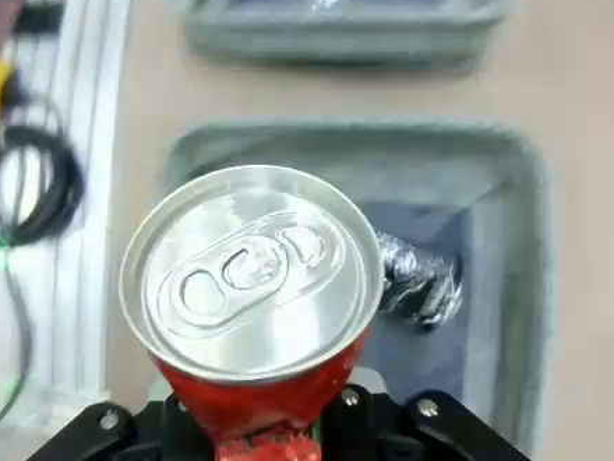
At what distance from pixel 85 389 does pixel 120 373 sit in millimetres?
183

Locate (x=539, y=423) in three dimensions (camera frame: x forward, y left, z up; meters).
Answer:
(0.257, -0.136, -0.111)

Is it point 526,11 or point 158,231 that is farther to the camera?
point 526,11

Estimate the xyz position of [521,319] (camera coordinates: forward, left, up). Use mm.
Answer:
(302, -138, -57)

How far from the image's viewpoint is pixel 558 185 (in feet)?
1.144

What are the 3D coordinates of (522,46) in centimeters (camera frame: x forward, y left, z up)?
(35.7, -17.3, 14.2)

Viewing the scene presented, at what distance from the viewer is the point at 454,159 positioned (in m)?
0.328

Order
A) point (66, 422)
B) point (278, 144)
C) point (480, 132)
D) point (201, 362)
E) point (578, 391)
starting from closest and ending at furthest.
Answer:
point (201, 362), point (480, 132), point (278, 144), point (578, 391), point (66, 422)

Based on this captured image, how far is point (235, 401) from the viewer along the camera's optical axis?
0.084m

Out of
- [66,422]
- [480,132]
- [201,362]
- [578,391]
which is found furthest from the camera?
[66,422]

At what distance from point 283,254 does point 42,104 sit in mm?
538

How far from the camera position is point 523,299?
29.8 centimetres

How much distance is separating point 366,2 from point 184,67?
0.484 feet

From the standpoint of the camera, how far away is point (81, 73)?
511 millimetres

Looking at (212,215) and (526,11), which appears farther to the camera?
(526,11)

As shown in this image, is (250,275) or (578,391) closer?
(250,275)

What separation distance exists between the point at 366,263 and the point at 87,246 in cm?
47.7

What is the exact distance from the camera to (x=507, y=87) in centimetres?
35.6

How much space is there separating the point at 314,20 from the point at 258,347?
238 mm

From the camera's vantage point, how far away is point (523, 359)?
291 millimetres

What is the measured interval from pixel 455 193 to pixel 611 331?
17.3 centimetres

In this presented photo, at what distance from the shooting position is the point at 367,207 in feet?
1.124

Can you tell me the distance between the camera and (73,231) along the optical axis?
0.501 m
